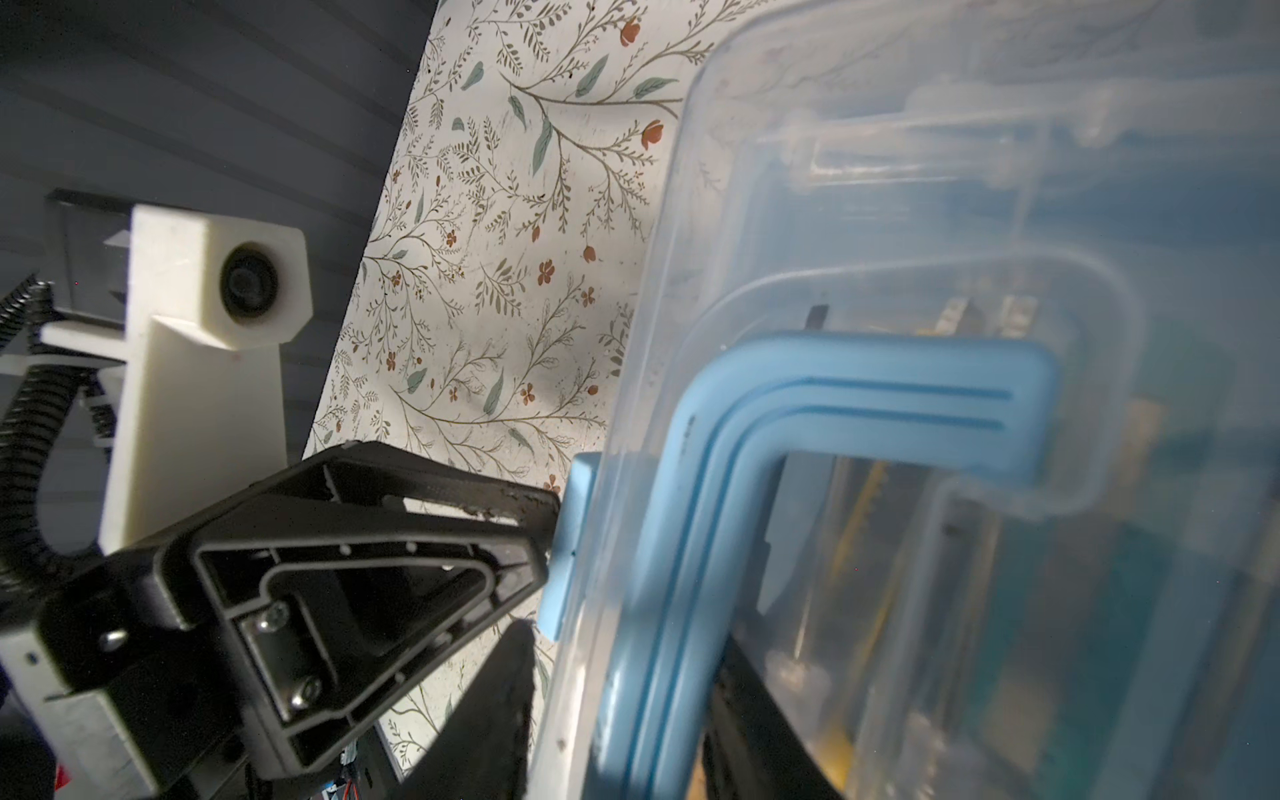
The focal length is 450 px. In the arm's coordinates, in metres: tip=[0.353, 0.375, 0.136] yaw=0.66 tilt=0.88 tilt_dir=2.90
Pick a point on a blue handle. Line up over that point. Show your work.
Blue handle: at (771, 409)
Where the gripper would land: (612, 646)
Gap right in the picture ≈ 0.038 m
Gap up in the picture ≈ 0.043 m
Picture right, in the arm's axes = (cos(yaw), sin(yaw)) = (cos(0.66), sin(0.66)) = (0.790, 0.613)
Picture up, in the arm's axes = (-sin(yaw), cos(yaw)) = (-0.613, 0.790)
Move = gap right * picture right + gap up * picture up = 0.038 * (0.790, 0.613) + 0.043 * (-0.613, 0.790) = (0.004, 0.057) m
New position = tip + move = (0.353, 0.375) + (0.004, 0.057) = (0.357, 0.432) m
Distance to move = sqrt(0.004^2 + 0.057^2) = 0.057 m
Lined up already (within 0.02 m)? 0.057 >= 0.02, so no
